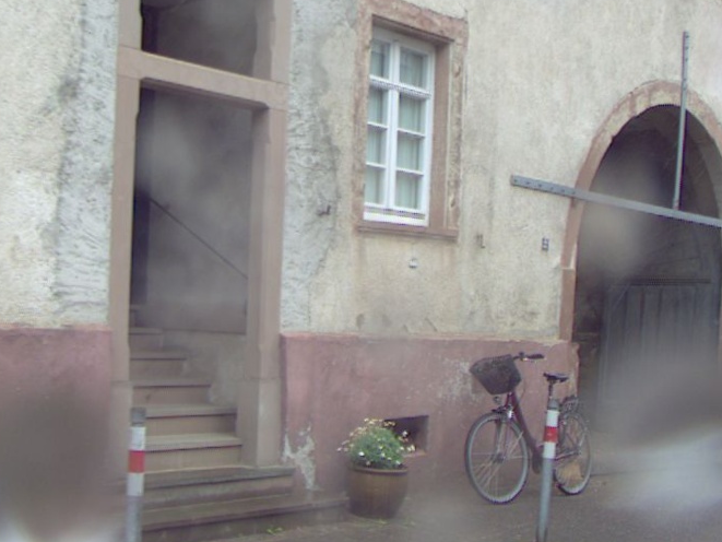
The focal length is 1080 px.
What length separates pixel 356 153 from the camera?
27.0 feet

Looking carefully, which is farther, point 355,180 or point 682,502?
point 682,502

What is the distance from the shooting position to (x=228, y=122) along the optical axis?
8.24m

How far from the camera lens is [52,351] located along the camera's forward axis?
5956 millimetres

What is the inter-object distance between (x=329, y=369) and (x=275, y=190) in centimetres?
132

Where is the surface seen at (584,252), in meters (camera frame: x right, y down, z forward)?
(2.86, -0.20, 14.69)

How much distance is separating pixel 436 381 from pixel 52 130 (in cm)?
397

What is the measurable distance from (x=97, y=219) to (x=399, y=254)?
2894 mm

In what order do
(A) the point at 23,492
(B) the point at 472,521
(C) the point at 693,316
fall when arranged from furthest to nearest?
(C) the point at 693,316 > (B) the point at 472,521 > (A) the point at 23,492

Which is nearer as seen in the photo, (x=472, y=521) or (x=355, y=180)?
(x=472, y=521)

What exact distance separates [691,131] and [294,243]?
671cm

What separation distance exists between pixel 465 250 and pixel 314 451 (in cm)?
242

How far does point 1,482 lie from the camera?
5.65 metres

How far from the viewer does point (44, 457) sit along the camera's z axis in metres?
5.60

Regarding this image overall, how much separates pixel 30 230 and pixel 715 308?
9.57 meters

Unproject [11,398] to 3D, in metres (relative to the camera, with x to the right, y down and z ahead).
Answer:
(-1.96, 0.68, 5.79)

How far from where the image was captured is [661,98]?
482 inches

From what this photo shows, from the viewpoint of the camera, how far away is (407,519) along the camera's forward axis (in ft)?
25.6

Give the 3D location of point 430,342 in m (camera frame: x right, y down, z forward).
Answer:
(0.53, 0.56, 8.77)

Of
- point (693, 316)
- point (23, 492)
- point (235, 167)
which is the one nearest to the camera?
point (23, 492)

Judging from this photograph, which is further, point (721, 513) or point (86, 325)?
point (721, 513)

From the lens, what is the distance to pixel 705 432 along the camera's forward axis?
13170 millimetres

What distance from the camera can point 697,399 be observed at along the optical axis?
13640mm
